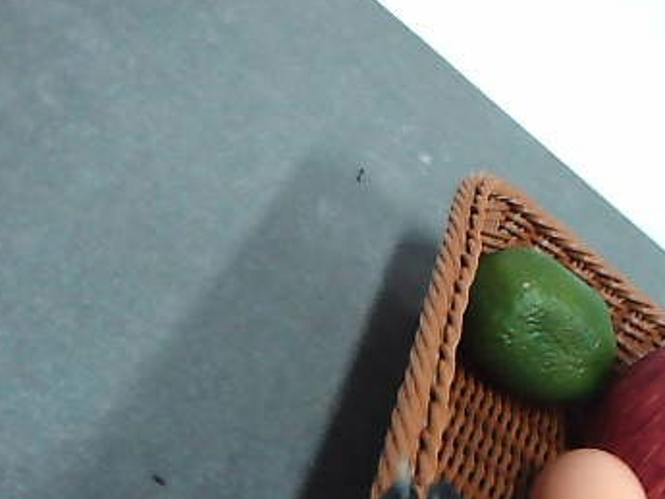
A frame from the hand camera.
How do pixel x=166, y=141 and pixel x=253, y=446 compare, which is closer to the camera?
pixel x=253, y=446
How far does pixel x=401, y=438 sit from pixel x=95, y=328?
approximately 0.109 m
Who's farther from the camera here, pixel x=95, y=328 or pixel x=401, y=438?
pixel x=95, y=328
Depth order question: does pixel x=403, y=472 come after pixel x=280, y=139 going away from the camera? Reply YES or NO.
NO
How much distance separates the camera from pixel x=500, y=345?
approximately 0.349 m
